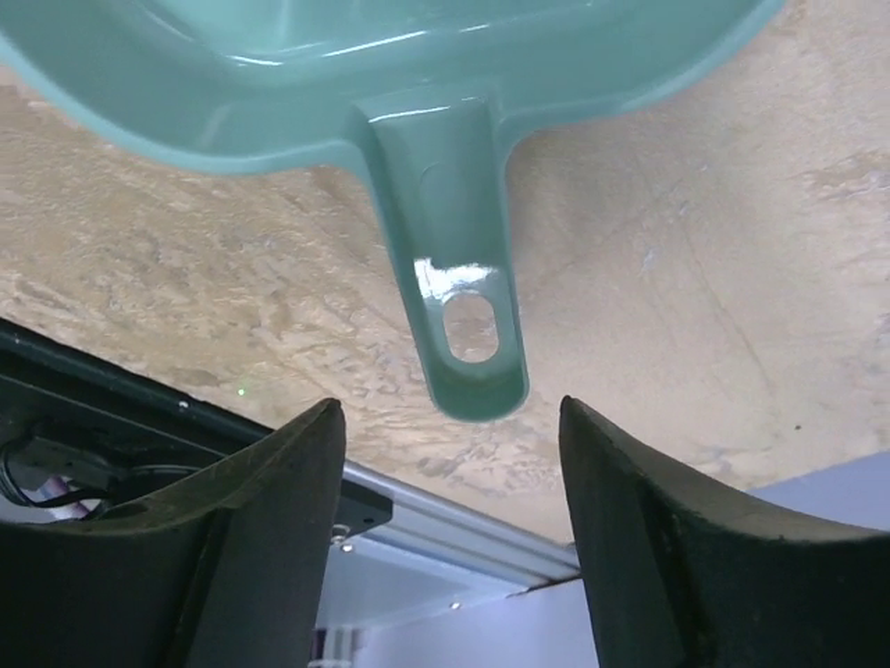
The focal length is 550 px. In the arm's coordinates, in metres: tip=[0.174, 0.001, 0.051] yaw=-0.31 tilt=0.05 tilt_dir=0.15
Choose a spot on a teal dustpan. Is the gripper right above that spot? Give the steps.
Teal dustpan: pixel (412, 93)
Where the gripper would land: (445, 291)
Gap right in the image ≈ -0.007 m
Gap up in the image ≈ 0.071 m
Image right, in the arm's axes = (cos(yaw), sin(yaw)) = (cos(-0.31), sin(-0.31)) = (0.952, -0.305)
Image up, in the arm's axes = (-sin(yaw), cos(yaw)) = (0.305, 0.952)
Move = gap right × image right + gap up × image up = -0.007 × (0.952, -0.305) + 0.071 × (0.305, 0.952) = (0.015, 0.070) m
Goal = tip + move = (0.174, 0.001) + (0.015, 0.070) = (0.189, 0.071) m
Distance to move = √(0.015² + 0.070²) = 0.072 m
Lined up (within 0.02 m)? 0.072 ≥ 0.02, so no
